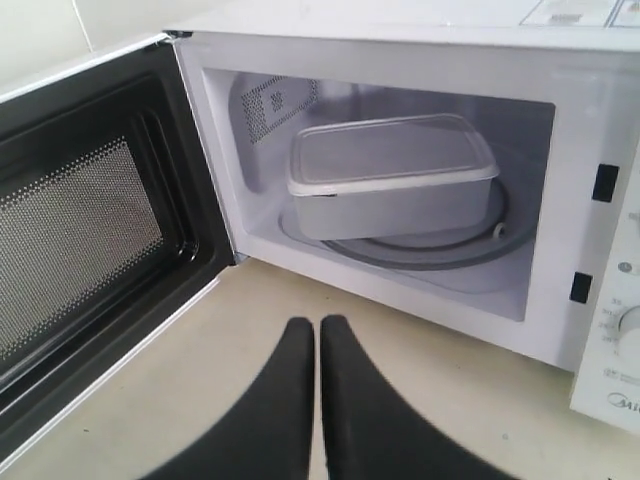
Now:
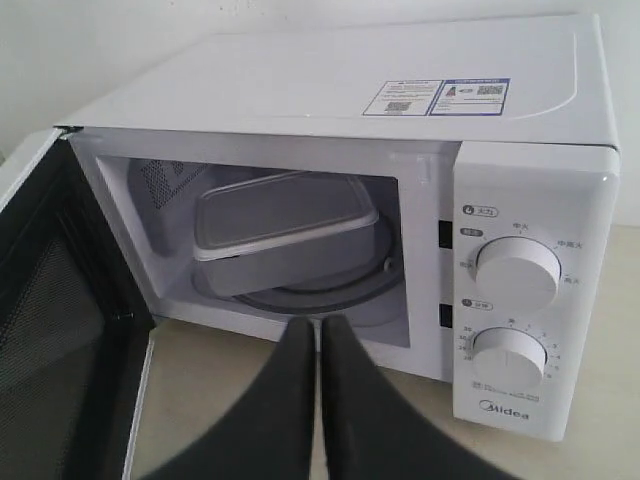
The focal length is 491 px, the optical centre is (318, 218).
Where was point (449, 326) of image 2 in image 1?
[582, 301]
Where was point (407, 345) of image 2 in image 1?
[520, 318]
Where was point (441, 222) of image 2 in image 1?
[602, 167]
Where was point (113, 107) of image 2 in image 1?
[224, 17]
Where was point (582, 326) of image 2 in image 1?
out of view
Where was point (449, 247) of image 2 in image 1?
[606, 200]
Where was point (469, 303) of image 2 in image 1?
[628, 268]
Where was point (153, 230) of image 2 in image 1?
[246, 163]
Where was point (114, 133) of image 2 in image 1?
[223, 41]
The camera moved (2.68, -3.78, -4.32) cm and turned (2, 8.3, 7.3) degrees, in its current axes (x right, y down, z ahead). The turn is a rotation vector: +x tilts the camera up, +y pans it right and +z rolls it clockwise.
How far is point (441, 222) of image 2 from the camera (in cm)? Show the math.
Match in image 1: (602, 167)
Lens distortion: small
Without the rotation = (602, 167) rotated by (-2, -8.3, -7.3) degrees = (506, 158)
Shift in x = 506 - 441 = 65 px
Pixels from centre = 506 - 318 = 188 px
Depth = (focal length * move right - pixels from centre * move ahead) / shift = (491 * 2.68 - 188 * (-4.32)) / 65 = (1315.88 - (-812.16)) / 65 = 2128.04 / 65 = 32.7 cm
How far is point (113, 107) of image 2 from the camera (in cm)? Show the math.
Match in image 1: (224, 17)
Lens distortion: small
Without the rotation = (224, 17) rotated by (-2, -8.3, -7.3) degrees = (125, 47)
Shift in y = 47 - 107 = -60 px
Pixels from centre = 47 - 218 = -171 px
Depth = (focal length * move down - pixels from centre * move ahead) / shift = (491 * (-3.78) - (-171) * (-4.32)) / (-60) = (-1855.98 - 738.72) / (-60) = -2594.7 / (-60) = 43.2 cm
